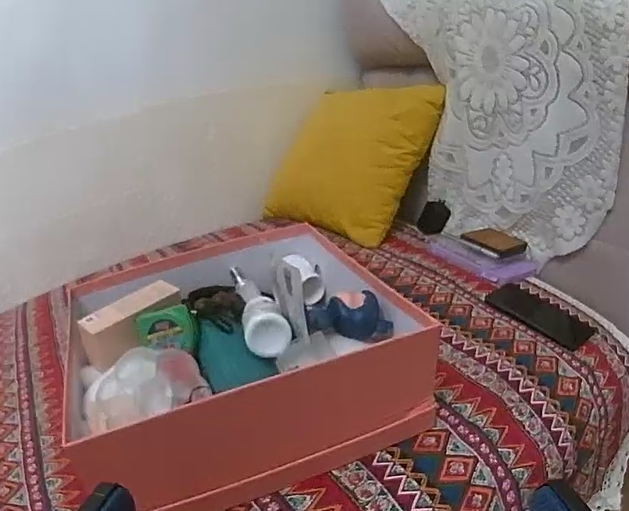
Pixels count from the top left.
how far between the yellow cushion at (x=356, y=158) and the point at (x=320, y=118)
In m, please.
0.186 m
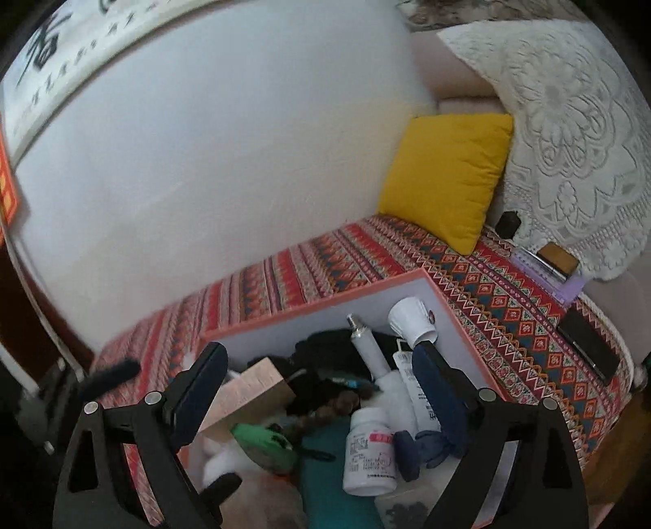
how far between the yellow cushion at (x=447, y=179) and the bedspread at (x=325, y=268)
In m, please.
0.371 m
